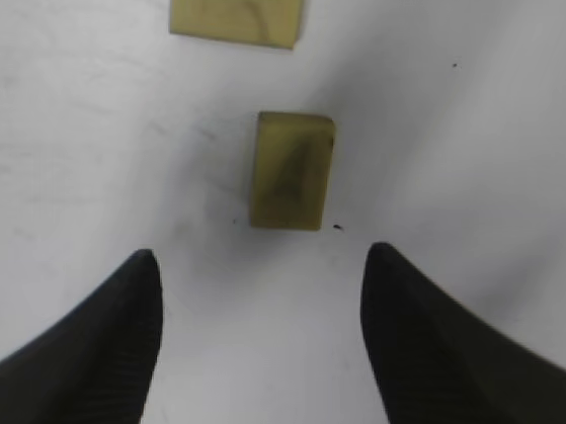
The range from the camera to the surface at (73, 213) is 146 mm.
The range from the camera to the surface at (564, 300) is 174 mm.
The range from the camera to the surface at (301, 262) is 160 mm.
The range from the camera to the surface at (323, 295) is 166 mm.
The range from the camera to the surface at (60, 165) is 139 mm.
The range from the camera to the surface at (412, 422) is 95 mm.
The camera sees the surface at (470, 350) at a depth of 79 mm.
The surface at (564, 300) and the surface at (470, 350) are 116 mm apart.
